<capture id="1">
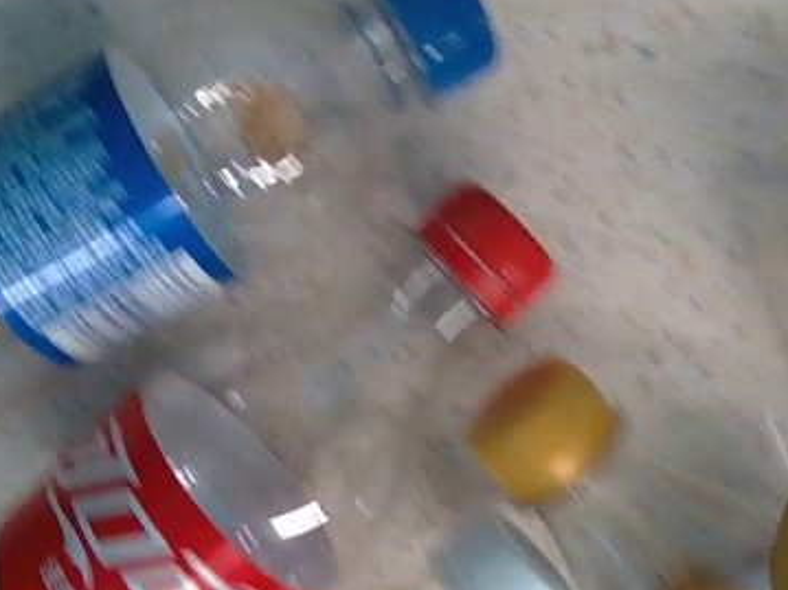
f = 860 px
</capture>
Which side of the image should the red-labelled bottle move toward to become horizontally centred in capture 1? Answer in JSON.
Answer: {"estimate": "right"}
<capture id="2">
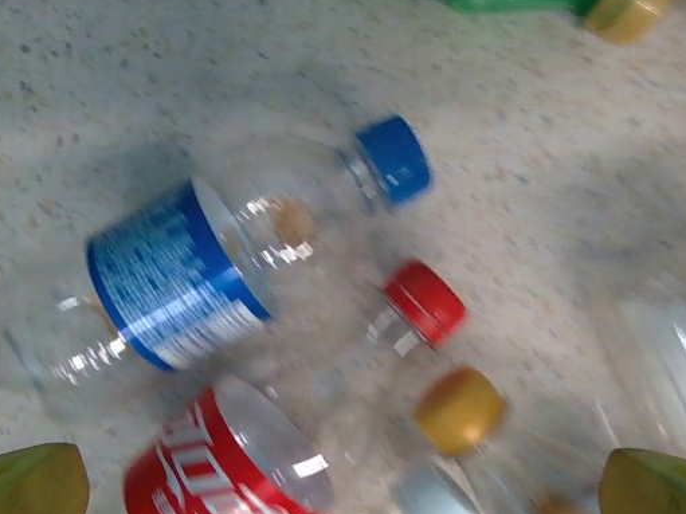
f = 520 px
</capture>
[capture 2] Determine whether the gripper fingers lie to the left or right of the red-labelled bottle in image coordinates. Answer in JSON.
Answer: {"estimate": "right"}
